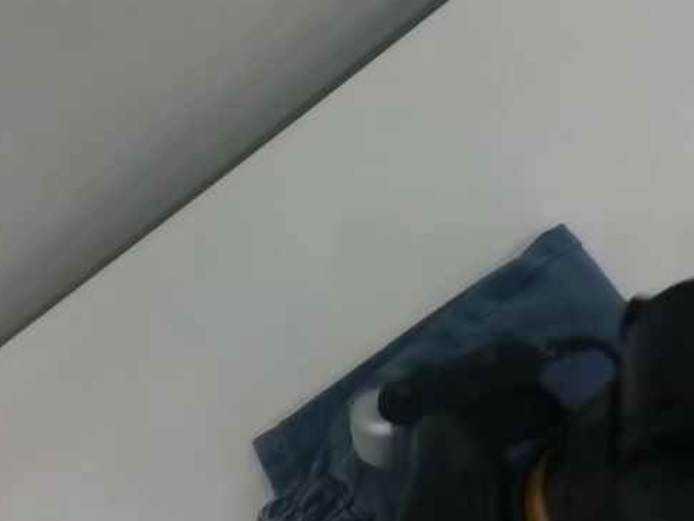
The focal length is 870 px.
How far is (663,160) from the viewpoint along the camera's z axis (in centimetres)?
49.4

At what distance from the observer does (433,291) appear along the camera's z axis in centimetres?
47.9

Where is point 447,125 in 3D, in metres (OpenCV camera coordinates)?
(0.059, -0.080, 0.519)

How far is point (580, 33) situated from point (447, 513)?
18.98 inches

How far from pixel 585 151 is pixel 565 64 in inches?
2.37

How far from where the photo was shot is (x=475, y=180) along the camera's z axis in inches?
19.78

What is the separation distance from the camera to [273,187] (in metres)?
0.521

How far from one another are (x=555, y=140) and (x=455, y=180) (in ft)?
0.202

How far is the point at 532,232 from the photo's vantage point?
48.5 cm

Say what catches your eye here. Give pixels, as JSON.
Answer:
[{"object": "pants", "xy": [504, 305]}]

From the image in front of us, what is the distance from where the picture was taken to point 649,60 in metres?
0.520

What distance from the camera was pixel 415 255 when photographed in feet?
1.603

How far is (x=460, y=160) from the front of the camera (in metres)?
0.509

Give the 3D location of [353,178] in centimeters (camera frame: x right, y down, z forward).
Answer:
(0.4, -4.8, 51.4)

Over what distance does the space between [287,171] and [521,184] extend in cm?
13.7
